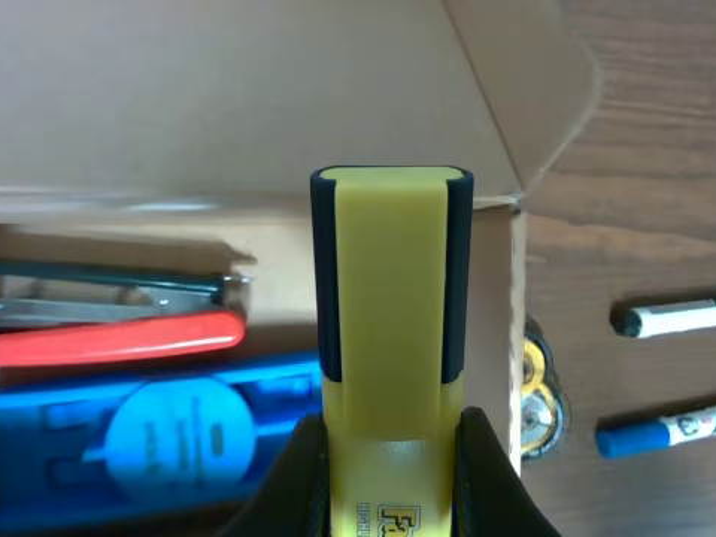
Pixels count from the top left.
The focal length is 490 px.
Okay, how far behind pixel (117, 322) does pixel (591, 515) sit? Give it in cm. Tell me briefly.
By about 7.9 centimetres.
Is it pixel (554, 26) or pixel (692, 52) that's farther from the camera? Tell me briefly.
Pixel (692, 52) is further.
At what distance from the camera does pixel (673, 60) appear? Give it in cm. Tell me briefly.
It's about 26.0 centimetres away.
